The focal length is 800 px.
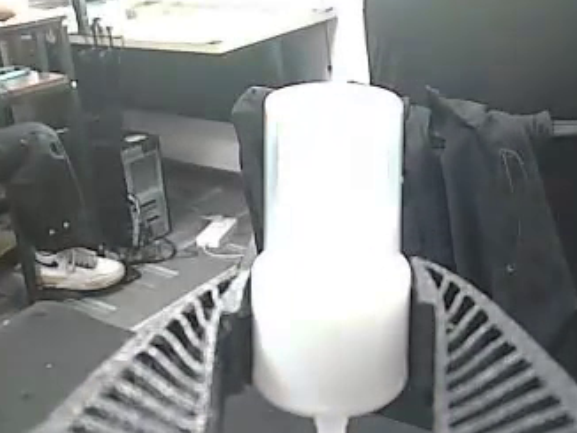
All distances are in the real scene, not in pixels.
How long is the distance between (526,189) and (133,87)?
2.13m

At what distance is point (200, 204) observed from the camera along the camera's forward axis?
277.4 centimetres

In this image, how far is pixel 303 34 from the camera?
2470 millimetres

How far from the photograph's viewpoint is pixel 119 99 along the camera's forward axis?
7.939ft

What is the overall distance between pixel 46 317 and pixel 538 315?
46.9 centimetres

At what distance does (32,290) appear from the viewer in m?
2.24

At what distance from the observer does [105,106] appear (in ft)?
7.79

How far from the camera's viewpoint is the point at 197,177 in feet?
9.78

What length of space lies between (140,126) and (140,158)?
434 mm

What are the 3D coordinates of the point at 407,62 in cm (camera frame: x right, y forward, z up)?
(13.7, 90.3, 17.7)

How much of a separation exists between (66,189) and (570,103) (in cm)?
161.3

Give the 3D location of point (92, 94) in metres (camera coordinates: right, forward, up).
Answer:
(-0.559, 2.349, 0.353)

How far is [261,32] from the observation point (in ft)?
7.20

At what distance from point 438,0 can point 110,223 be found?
1.77m

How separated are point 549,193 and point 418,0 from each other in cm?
28.0

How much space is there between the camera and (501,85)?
843 millimetres

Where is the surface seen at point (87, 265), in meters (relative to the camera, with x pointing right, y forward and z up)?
(-0.554, 2.321, -0.133)

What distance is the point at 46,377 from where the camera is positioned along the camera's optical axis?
2.366ft
